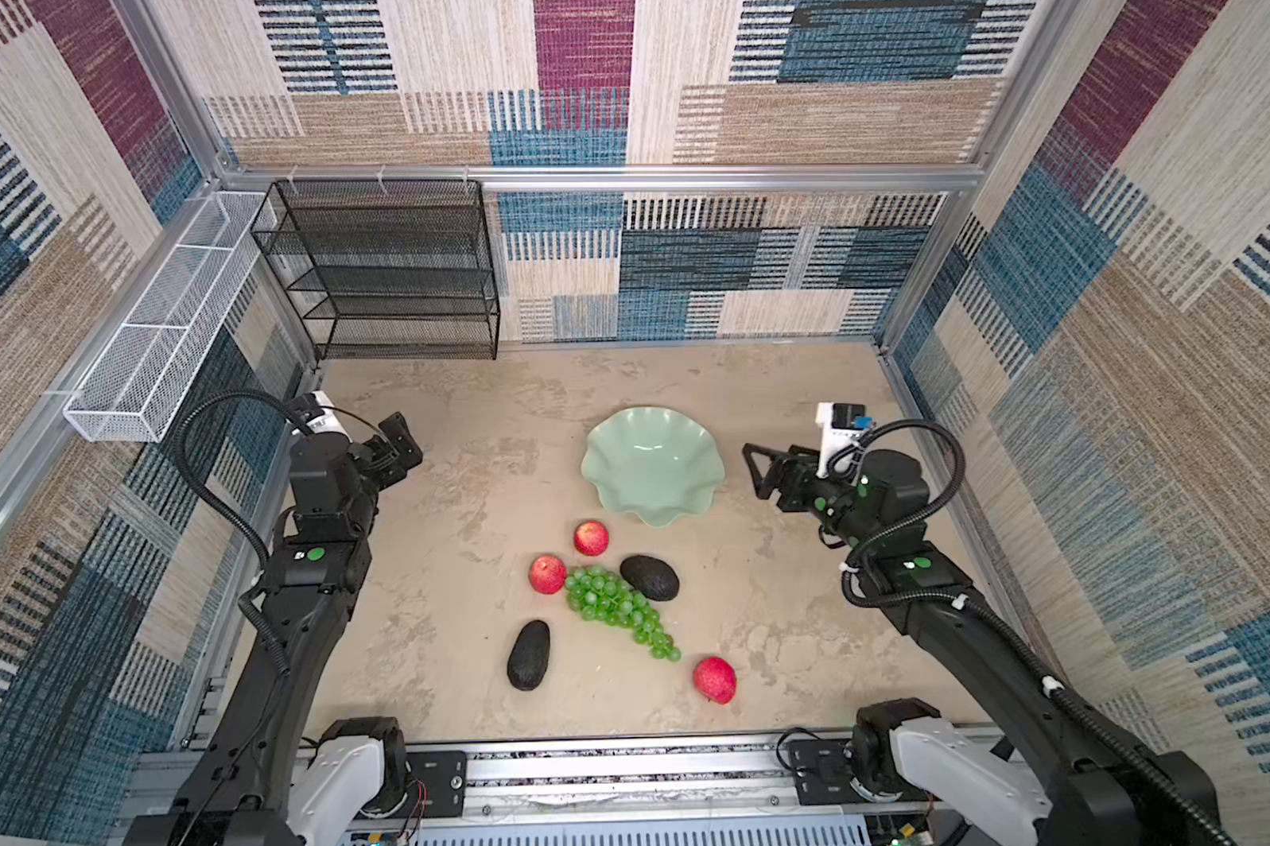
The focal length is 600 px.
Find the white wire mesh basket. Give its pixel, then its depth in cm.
(131, 393), 71.4 cm
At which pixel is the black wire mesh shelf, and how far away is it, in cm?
(363, 268), 112.5 cm
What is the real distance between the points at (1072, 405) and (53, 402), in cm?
123.2
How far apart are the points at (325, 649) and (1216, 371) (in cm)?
91.7
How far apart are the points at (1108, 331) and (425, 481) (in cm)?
99.2
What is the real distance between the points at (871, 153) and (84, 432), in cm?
113.8
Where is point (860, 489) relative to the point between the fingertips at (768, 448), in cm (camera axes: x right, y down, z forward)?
4.0, 3.1, -18.2
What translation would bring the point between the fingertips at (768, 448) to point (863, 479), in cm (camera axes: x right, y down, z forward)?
4.0, 2.0, -18.8
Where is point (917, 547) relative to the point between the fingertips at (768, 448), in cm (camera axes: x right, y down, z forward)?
10.0, 9.2, -18.1
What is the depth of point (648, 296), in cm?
119.7
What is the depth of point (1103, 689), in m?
0.77
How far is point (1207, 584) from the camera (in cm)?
64.1
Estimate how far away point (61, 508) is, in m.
0.67
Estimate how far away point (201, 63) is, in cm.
83.4
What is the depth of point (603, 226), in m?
1.07
